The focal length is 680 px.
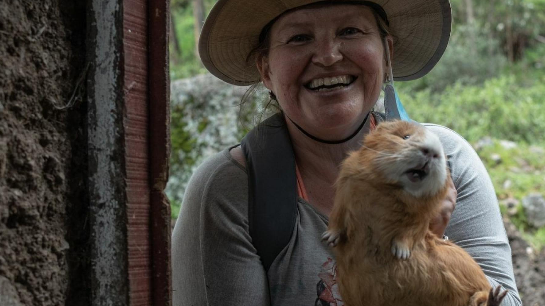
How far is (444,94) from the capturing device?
50.1ft

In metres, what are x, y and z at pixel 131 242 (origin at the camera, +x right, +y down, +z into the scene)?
(-0.39, 0.25, 1.87)

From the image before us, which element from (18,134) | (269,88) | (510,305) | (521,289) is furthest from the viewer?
(521,289)

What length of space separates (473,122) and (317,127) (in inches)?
423

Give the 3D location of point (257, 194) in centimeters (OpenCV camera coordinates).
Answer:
(-5, 15, 238)

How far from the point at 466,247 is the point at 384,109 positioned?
665 mm

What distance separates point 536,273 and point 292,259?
468cm

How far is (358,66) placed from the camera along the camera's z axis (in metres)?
2.39

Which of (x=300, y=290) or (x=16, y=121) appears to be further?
(x=300, y=290)

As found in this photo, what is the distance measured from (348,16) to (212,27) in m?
0.55

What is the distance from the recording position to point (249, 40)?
9.04 feet

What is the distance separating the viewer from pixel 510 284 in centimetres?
237

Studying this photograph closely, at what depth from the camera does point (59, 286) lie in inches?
70.2

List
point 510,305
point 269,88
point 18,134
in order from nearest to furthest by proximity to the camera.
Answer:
point 18,134
point 510,305
point 269,88

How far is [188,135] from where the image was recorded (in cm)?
751

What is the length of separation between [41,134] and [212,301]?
0.86 m

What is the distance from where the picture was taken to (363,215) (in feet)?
6.08

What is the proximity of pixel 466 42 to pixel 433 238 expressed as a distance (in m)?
18.2

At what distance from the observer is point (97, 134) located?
6.14 feet

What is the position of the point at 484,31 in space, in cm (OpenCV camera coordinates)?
(655, -373, 2102)

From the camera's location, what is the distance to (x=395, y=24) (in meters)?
2.79

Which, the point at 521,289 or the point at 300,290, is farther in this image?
the point at 521,289

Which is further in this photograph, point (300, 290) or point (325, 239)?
point (300, 290)
